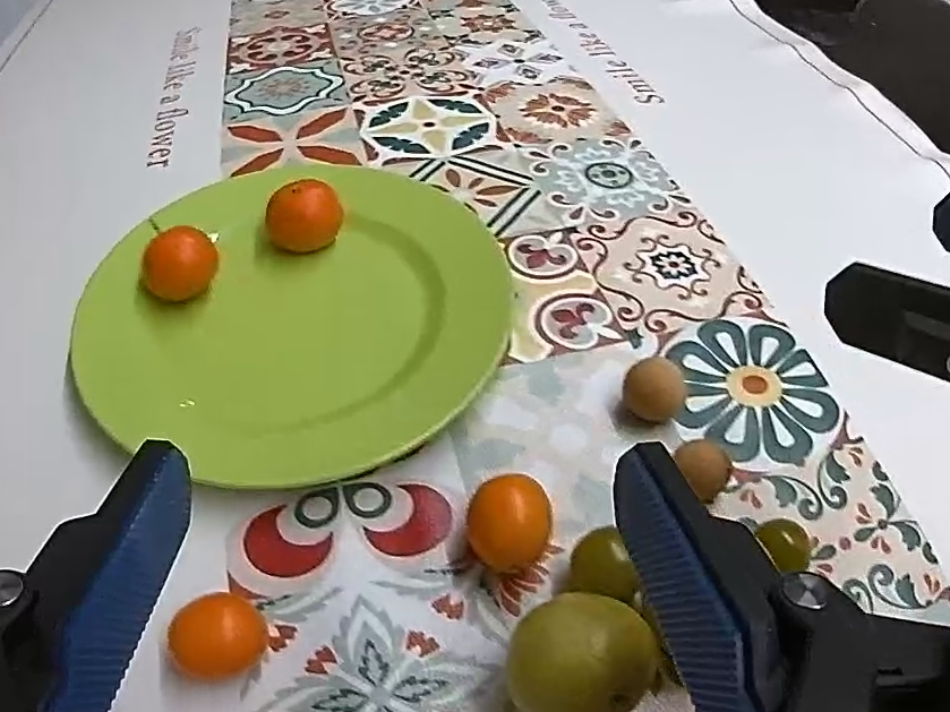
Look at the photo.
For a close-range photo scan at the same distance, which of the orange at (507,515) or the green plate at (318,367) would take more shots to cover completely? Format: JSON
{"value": "the green plate"}

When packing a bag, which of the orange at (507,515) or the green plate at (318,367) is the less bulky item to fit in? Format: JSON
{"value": "the orange"}

